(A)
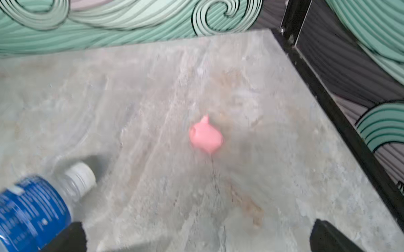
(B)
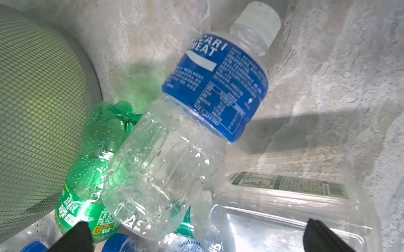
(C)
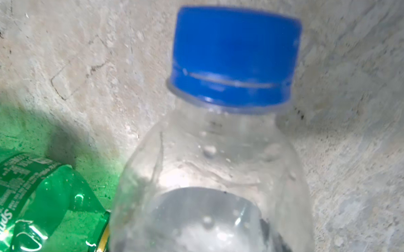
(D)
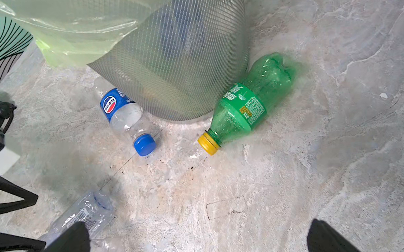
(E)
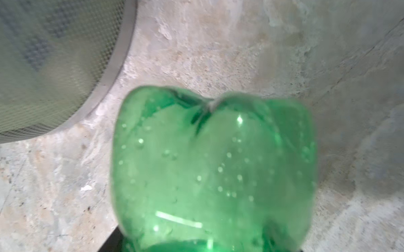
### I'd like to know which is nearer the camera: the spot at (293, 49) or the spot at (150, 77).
Going with the spot at (293, 49).

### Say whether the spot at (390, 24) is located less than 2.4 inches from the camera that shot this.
no

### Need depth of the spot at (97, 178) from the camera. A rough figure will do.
It's roughly 8 inches from the lens.

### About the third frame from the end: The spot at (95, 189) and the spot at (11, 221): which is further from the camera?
The more distant is the spot at (95, 189).

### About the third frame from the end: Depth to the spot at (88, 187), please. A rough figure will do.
Roughly 7 inches.

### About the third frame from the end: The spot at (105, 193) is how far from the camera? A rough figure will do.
Its depth is about 7 inches.

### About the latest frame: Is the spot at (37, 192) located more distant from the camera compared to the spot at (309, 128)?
yes

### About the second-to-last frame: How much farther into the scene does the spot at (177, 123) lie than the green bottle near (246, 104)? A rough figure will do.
Around 4 inches deeper.

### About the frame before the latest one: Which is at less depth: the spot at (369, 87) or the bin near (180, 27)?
the bin near (180, 27)

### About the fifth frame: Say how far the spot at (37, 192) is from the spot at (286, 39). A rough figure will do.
That's roughly 10 inches.

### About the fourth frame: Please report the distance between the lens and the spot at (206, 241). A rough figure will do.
Somewhere near 12 inches.

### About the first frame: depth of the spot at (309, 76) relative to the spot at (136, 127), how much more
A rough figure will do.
The spot at (309, 76) is farther by 4 inches.

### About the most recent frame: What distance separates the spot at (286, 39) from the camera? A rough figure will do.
The spot at (286, 39) sits about 6 inches away.

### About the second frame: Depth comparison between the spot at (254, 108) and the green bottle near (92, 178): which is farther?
the green bottle near (92, 178)

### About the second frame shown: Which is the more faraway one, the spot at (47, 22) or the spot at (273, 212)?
My answer is the spot at (47, 22).

